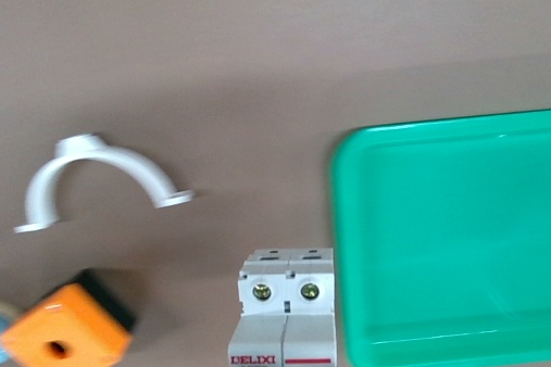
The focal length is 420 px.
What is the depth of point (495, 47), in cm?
34.6
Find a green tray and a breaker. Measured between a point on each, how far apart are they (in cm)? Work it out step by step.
Green tray: pixel (499, 235), depth ≈ 41.7 cm
Breaker: pixel (282, 353), depth ≈ 13.9 cm
Gap in the image plane ≈ 19.9 cm
Depth gap = 41.7 - 13.9 = 27.8 cm
Straight-line distance = √(gap in the image plane² + depth gap²) = √(19.9² + 27.8²) = 34.2 cm
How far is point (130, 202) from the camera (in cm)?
38.8
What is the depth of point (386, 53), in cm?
34.5
